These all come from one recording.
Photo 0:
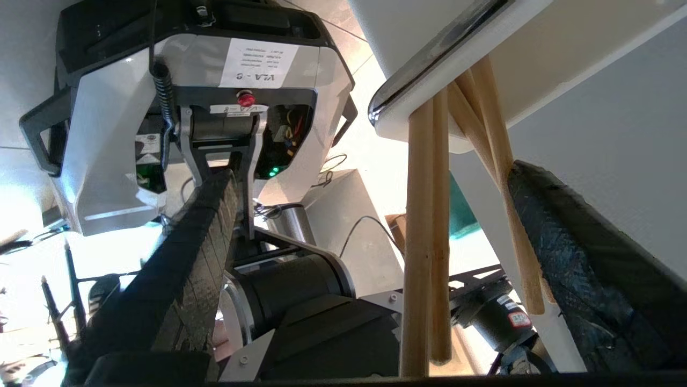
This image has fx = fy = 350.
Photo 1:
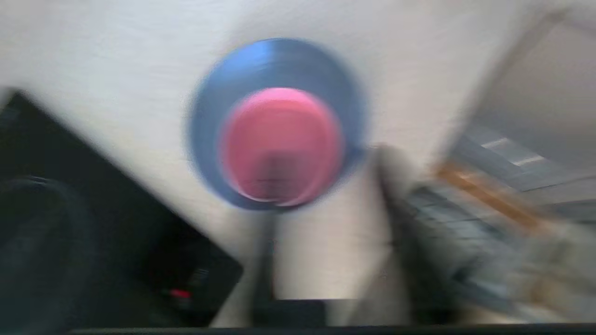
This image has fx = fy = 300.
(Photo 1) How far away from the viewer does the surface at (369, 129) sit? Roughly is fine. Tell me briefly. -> Roughly 33cm.
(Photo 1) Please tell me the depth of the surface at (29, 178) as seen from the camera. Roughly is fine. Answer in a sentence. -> It's roughly 39cm from the lens.
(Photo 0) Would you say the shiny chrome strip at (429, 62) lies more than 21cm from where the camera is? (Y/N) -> N
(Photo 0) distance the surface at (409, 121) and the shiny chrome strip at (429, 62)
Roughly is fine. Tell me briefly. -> Around 2cm, point to point.
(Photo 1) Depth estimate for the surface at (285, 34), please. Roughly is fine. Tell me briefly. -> Around 37cm.
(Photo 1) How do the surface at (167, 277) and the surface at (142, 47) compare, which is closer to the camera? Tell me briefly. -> Should be the surface at (167, 277).
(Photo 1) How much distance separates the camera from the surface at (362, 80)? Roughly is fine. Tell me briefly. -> Roughly 35cm from the viewpoint.
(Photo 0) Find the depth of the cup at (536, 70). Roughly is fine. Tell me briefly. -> Approximately 13cm.
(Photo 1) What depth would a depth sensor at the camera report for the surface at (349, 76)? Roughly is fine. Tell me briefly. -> Around 35cm.
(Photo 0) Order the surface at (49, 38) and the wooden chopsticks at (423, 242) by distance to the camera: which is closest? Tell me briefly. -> Should be the wooden chopsticks at (423, 242).
